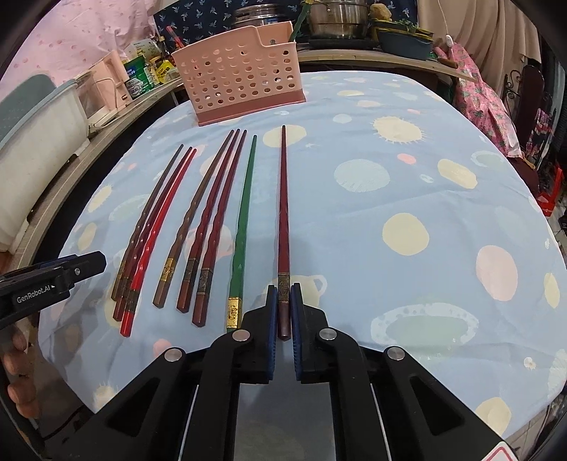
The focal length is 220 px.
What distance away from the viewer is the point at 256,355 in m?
0.068

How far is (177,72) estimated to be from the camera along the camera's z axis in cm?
62.0

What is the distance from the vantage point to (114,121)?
1.252 feet

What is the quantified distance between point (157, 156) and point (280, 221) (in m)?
0.264

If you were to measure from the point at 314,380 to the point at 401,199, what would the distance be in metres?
0.146

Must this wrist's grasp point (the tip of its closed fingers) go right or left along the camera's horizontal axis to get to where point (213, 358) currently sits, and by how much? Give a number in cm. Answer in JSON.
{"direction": "left", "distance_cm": 2.4}

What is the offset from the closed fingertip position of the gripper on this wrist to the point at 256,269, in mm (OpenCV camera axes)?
(-20, -16, 14)

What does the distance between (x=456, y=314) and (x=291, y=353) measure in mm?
103

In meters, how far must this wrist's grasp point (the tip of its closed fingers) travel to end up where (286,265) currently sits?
0.022

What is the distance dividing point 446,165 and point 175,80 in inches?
31.49

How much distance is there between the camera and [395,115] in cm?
23.7

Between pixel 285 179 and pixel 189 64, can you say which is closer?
pixel 285 179

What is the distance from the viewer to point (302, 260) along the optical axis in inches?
5.57

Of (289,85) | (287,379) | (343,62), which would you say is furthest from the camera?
(343,62)

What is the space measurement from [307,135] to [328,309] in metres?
0.194

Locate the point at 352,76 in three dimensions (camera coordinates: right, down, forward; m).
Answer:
(0.153, -0.371, 0.385)

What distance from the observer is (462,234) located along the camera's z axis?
12.5cm

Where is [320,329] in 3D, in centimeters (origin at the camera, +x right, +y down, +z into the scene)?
(1.4, 3.5, 8.0)

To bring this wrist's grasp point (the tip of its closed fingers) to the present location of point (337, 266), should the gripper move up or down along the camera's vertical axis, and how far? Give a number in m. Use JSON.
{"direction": "up", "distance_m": 0.019}

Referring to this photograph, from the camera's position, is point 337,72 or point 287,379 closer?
point 287,379

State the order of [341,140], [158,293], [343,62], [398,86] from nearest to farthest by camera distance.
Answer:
[158,293] → [341,140] → [398,86] → [343,62]

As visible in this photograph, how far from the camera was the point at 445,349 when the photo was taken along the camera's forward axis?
0.088 m

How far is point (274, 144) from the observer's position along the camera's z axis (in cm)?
23.0

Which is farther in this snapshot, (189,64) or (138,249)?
(189,64)

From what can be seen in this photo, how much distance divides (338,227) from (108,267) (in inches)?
8.89

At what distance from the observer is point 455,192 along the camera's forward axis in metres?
0.148

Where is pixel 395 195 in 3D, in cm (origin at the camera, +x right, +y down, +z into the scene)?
(8.8, -3.4, 15.8)
